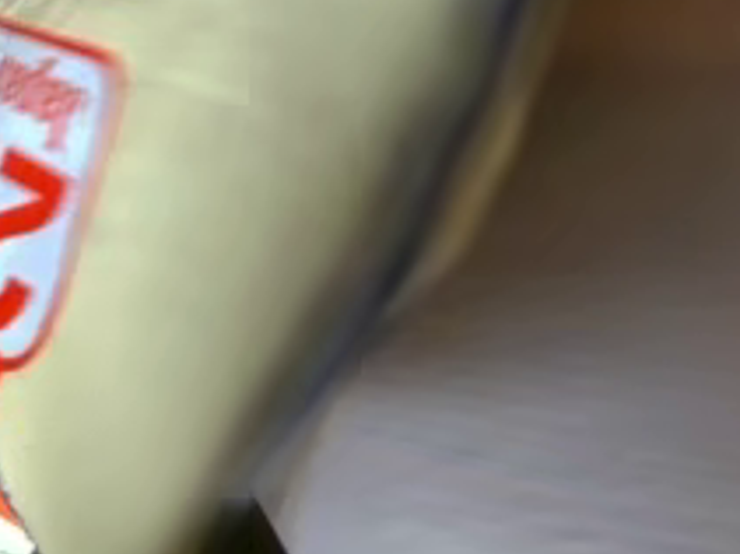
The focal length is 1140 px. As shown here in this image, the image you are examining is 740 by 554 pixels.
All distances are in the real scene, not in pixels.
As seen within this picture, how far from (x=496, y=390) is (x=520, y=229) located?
31mm

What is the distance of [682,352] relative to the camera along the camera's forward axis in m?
0.220

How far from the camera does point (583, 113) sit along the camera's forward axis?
0.720 feet

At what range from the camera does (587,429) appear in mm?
226

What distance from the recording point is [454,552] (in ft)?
0.775

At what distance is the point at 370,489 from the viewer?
240 millimetres

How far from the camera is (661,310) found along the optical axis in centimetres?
22.0

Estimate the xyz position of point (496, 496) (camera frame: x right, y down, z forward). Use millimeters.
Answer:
(23, 41, 232)

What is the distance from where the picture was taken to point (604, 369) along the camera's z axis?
8.83 inches

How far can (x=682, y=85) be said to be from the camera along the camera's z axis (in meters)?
0.214

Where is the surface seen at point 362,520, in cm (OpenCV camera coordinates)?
(-0.3, 4.9, 24.1)

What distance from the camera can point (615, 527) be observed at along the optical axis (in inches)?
8.94

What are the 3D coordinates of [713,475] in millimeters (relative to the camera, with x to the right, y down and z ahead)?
(58, 34, 221)
